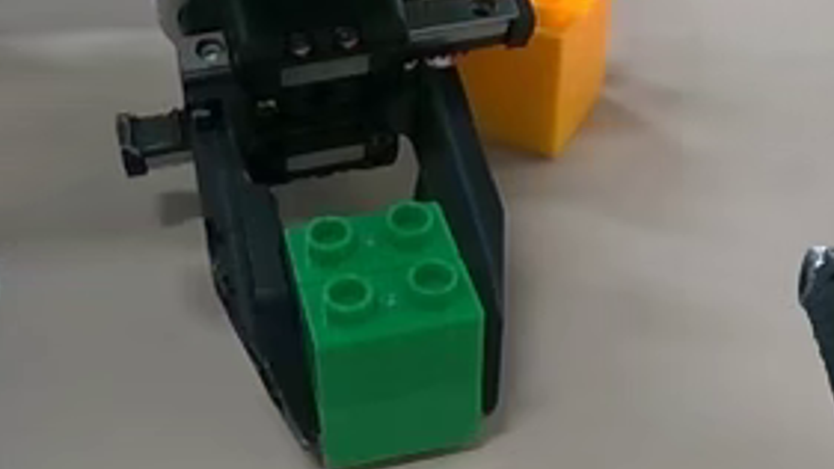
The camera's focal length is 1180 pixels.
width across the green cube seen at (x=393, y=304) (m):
0.03
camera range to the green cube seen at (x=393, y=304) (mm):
209
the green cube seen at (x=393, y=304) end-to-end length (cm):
5
